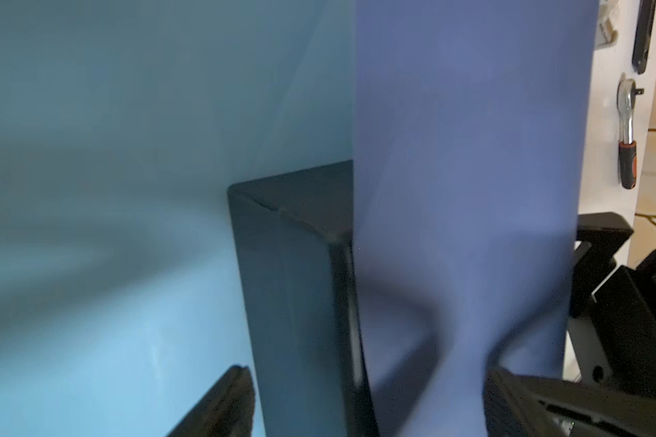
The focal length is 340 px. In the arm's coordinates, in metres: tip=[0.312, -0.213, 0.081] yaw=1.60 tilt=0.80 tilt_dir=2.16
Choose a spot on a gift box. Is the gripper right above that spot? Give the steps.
Gift box: pixel (296, 312)
Going straight down, the gripper lands at: (368, 391)
Gap right in the picture ≈ -0.009 m
Gap up in the picture ≈ 0.016 m
Picture right, in the arm's axes = (cos(yaw), sin(yaw)) = (cos(1.60), sin(1.60)) = (-0.029, 1.000)
Picture up, in the arm's axes = (-sin(yaw), cos(yaw)) = (-1.000, -0.029)
Move = gap right * picture right + gap up * picture up = -0.009 * (-0.029, 1.000) + 0.016 * (-1.000, -0.029) = (-0.016, -0.009) m
Goal = tip + move = (0.312, -0.213) + (-0.016, -0.009) = (0.296, -0.222) m
Distance to move = sqrt((-0.016)^2 + (-0.009)^2) = 0.018 m
Lined up (within 0.02 m)? 0.018 < 0.02, so yes
